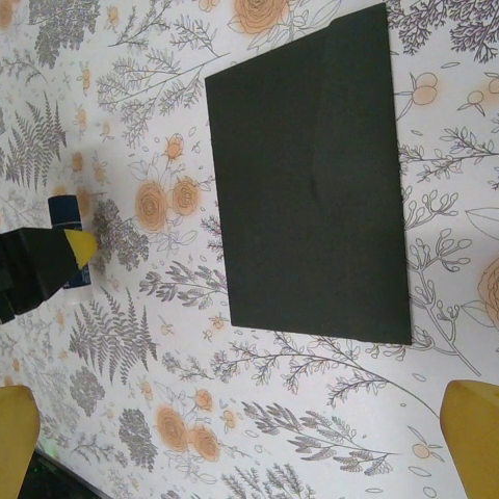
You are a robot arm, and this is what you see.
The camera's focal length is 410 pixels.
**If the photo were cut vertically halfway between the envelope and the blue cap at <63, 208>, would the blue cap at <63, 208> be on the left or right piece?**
left

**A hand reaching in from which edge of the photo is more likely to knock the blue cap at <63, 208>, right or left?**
left

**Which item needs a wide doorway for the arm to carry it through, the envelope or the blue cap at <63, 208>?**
the envelope

